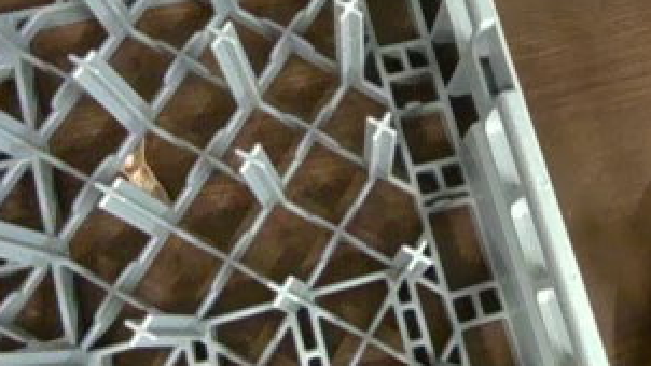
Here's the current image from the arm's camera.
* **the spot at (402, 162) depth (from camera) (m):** 0.373
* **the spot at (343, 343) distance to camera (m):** 0.351
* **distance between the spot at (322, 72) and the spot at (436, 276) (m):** 0.129
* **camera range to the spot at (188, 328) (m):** 0.346
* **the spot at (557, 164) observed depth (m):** 0.374
